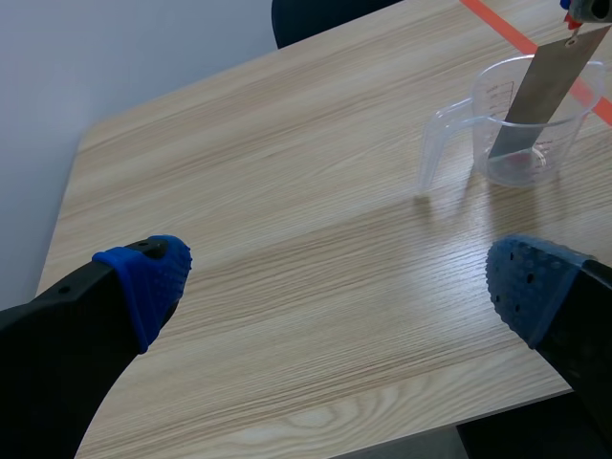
1. From this vantage point, how far off is the spot at (99, 104)?
25.5 in
2. What's the depth to the worktop @ (287, 172)?
17.6 in
3. Tell me how far into the scene the spot at (449, 339) sits, measured from the camera.
11.4 in
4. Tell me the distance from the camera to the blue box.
No blue box visible
